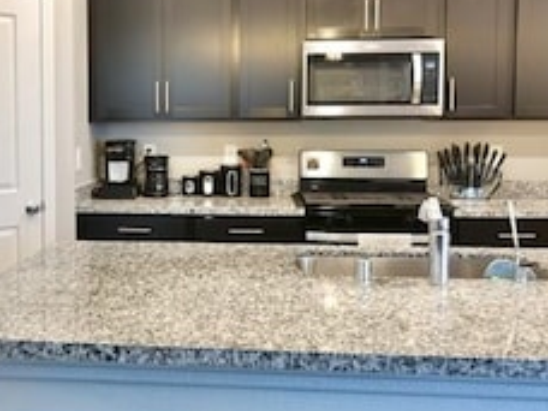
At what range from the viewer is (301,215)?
384 centimetres

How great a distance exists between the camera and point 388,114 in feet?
13.2

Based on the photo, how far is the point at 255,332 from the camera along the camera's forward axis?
1498 mm

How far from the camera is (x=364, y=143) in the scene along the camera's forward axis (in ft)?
14.4

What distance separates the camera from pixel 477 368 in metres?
1.40

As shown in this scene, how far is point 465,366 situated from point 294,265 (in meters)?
0.83

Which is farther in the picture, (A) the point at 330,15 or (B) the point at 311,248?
(A) the point at 330,15

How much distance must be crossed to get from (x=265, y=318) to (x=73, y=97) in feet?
8.39

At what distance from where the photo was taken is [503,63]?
411 centimetres

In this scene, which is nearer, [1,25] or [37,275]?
[37,275]

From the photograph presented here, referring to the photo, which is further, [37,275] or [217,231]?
[217,231]

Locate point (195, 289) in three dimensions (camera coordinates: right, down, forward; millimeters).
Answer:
(-210, 216, 1842)

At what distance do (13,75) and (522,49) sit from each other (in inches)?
108

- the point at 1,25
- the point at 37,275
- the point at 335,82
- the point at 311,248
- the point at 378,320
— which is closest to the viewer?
the point at 378,320

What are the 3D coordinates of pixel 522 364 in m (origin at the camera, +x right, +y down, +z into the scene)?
(0.45, 0.29, 1.41)

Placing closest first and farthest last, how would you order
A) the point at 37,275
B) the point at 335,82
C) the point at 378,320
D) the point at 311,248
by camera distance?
1. the point at 378,320
2. the point at 37,275
3. the point at 311,248
4. the point at 335,82

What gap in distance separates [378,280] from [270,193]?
2.26 m

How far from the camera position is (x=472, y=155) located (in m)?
4.36

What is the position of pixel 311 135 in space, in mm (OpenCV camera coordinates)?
(206, -433, 4407)

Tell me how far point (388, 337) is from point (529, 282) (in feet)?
2.33

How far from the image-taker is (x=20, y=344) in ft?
4.57

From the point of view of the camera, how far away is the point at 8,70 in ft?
11.1

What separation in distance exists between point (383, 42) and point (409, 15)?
234 millimetres
